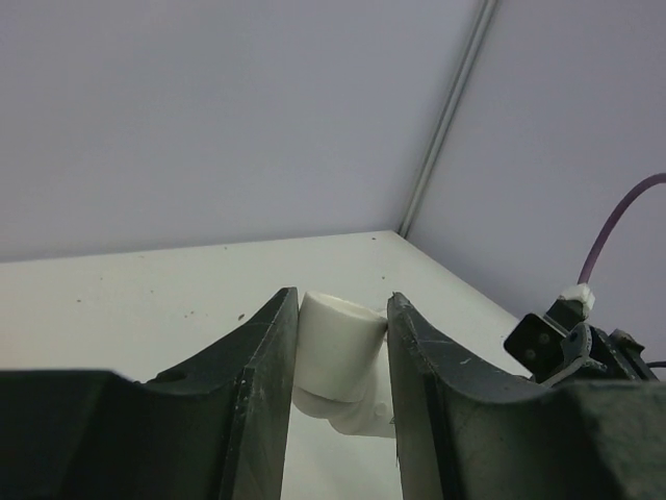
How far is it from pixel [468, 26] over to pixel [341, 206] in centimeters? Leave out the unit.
45.5

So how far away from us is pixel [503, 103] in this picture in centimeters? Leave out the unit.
83.0

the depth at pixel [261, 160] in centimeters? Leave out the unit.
70.1

